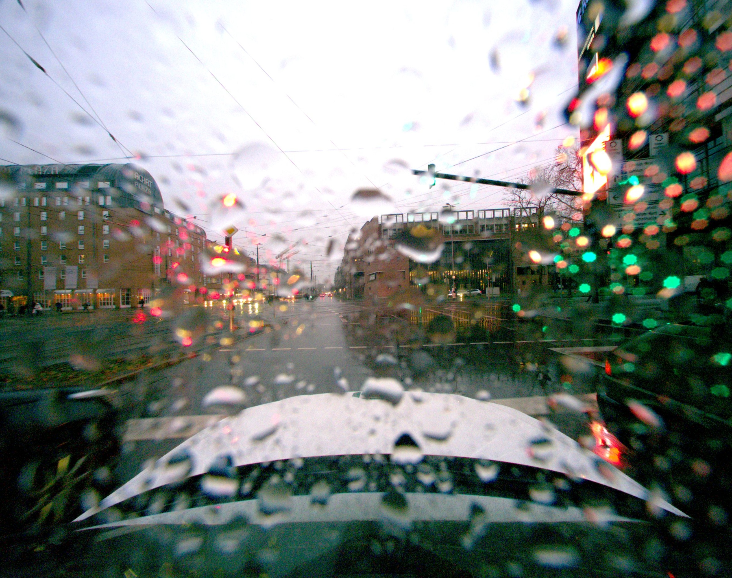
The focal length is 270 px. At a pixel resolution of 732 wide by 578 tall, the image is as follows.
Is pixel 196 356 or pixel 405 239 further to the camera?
pixel 405 239

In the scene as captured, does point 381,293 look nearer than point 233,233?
No

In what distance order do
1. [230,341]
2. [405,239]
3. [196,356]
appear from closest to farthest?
[196,356] < [230,341] < [405,239]

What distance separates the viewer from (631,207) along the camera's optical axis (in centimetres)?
1151

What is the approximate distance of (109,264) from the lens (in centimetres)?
5230

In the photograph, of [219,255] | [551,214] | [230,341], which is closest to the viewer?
[230,341]

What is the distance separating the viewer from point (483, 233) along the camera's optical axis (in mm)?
65700

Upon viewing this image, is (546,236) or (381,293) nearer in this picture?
(546,236)

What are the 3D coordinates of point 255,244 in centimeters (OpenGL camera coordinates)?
(-444, 162, -1054)

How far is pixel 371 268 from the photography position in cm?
7350

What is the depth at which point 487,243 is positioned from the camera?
6234cm

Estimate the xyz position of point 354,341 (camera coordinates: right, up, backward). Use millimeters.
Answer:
(-502, -1618, -8373)

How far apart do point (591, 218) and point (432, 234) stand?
54511mm

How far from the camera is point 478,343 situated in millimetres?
7644

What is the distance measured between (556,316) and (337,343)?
13.4 m

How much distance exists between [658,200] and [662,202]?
0.16 meters

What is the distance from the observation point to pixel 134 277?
173 feet

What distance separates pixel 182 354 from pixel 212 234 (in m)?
4.83

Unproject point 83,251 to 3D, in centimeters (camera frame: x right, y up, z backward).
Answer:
(-5459, 676, -5198)

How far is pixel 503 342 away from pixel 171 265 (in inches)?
3037

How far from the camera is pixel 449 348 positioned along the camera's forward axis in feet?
134

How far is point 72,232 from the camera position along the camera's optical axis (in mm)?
51997

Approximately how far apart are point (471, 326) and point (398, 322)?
30453 mm
